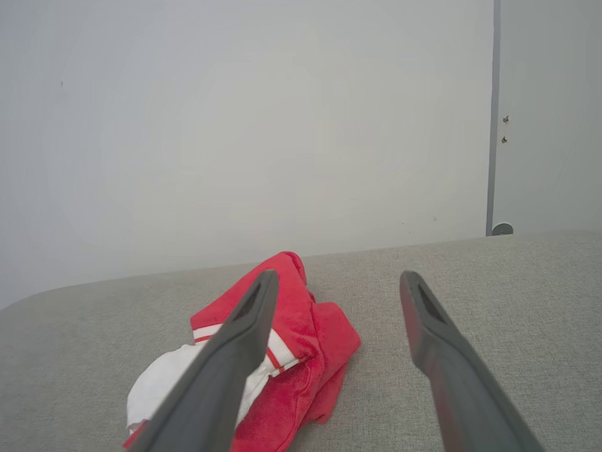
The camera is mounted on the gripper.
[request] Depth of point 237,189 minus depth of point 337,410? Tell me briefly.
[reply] Roughly 42.2 cm.
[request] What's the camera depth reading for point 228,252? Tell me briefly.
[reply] Roughly 72.0 cm.
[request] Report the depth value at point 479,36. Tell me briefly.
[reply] Roughly 45.9 cm.
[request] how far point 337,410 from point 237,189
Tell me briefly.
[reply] Close to 49.8 cm.
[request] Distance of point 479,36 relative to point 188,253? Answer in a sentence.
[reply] That's roughly 71.0 cm.
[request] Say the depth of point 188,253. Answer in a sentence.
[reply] The depth is 74.1 cm.
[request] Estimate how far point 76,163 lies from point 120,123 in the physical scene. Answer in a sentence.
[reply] My estimate is 15.0 cm.
